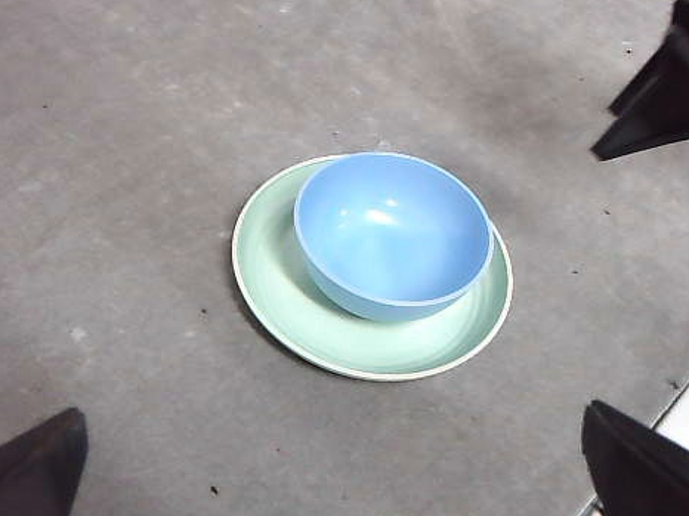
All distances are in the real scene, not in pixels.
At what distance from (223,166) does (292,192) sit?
6.4cm

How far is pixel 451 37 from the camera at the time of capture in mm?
703

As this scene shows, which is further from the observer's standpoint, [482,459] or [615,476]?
[482,459]

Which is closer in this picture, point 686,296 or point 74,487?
point 74,487

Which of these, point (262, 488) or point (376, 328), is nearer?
point (262, 488)

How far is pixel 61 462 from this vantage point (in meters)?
0.112

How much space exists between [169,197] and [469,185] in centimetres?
24.7

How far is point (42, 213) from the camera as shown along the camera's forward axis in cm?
48.3

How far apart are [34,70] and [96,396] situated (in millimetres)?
320

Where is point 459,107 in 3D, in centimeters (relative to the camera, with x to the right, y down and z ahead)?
(10.8, -14.2, 63.4)

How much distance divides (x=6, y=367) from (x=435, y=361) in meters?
0.268

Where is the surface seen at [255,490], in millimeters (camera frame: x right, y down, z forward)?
(-51, 133, 384)

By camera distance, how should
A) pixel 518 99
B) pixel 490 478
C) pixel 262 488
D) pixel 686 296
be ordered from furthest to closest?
pixel 518 99, pixel 686 296, pixel 490 478, pixel 262 488

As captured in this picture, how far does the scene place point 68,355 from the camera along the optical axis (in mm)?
419

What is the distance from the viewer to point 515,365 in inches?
18.30

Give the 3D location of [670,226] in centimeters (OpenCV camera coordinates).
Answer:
(27.7, -2.6, 57.6)

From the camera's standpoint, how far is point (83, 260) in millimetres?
463

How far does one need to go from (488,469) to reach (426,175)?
0.210 m

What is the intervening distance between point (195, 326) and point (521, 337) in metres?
0.228

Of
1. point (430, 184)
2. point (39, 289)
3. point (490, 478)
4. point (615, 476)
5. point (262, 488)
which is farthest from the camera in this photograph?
point (430, 184)

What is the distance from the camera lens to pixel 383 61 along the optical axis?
0.659 metres

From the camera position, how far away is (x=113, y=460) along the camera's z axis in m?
0.383

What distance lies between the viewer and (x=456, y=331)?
0.462 meters
